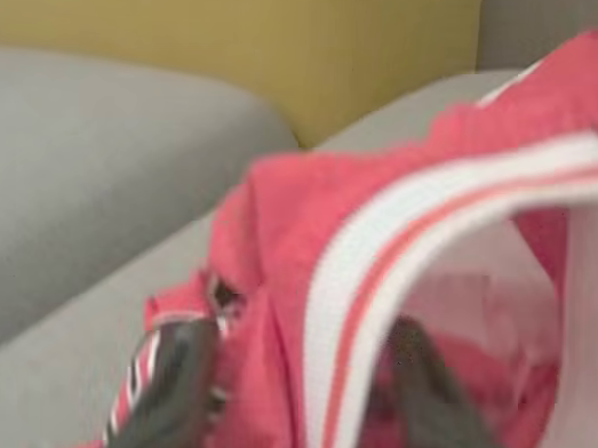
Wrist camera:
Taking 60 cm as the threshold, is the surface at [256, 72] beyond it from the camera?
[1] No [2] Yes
2
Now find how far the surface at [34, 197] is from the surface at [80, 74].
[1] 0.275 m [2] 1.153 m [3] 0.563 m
1
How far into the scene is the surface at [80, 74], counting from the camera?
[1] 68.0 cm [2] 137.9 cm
1
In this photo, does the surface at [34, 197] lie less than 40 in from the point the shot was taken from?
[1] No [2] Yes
2
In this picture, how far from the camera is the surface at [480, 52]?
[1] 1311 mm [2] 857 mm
2
